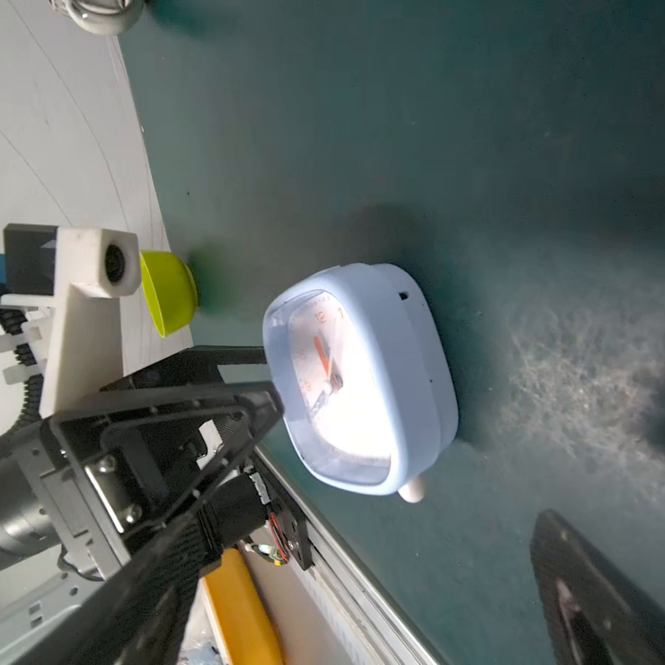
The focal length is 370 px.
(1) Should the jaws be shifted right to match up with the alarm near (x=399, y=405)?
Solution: yep
